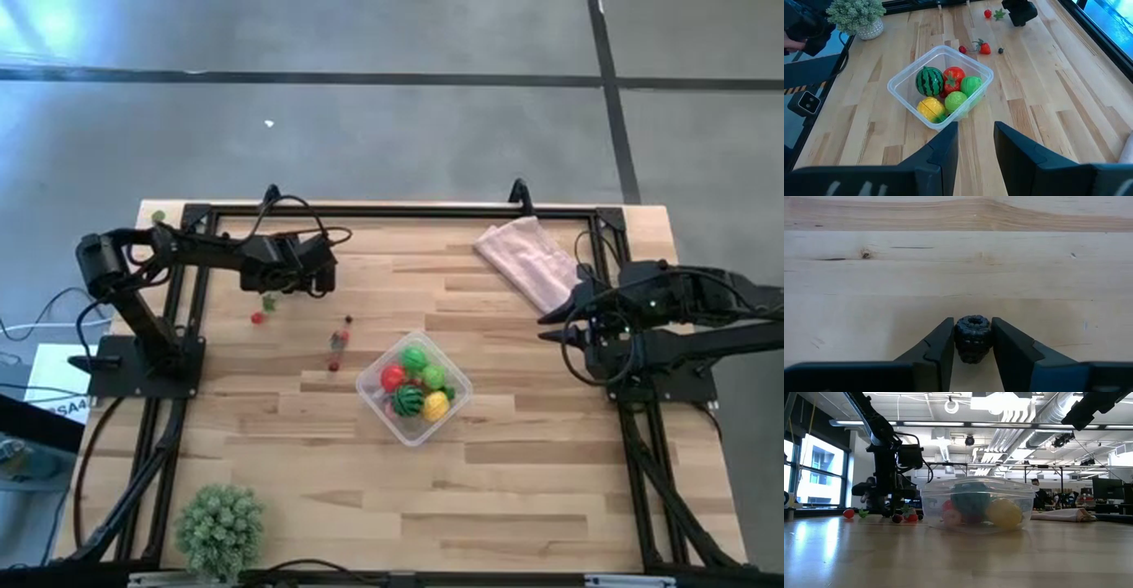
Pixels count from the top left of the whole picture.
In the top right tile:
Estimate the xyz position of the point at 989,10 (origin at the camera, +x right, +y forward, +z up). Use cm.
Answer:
(9.1, 61.5, 30.0)

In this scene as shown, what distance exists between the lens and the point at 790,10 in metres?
0.34

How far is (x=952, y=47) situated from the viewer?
21.48 inches

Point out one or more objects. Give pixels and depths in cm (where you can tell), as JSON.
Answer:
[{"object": "clear tupperware", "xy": [901, 92]}, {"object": "striped melon", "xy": [929, 81], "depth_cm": 37.1}, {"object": "strawberry", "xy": [985, 49], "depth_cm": 49.8}]

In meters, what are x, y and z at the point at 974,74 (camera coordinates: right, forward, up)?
(0.027, 0.405, 0.052)

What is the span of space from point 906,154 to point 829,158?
0.16 metres

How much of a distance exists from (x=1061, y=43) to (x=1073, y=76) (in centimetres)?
12.6

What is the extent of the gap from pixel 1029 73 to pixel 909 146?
1.062 feet

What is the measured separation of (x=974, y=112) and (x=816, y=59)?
21.72 inches

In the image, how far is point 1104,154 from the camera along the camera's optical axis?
31.4 centimetres

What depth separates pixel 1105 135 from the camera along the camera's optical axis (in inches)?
13.11

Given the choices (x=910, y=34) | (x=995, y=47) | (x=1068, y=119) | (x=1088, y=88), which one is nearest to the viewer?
(x=1068, y=119)

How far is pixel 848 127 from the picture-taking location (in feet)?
1.32

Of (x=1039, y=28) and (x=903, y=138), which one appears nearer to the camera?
(x=903, y=138)

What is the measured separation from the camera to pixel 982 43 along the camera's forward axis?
50.7 cm

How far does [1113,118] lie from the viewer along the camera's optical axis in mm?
351

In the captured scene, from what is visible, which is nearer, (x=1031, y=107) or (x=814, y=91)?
(x=1031, y=107)

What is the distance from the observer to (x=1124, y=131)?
335 millimetres
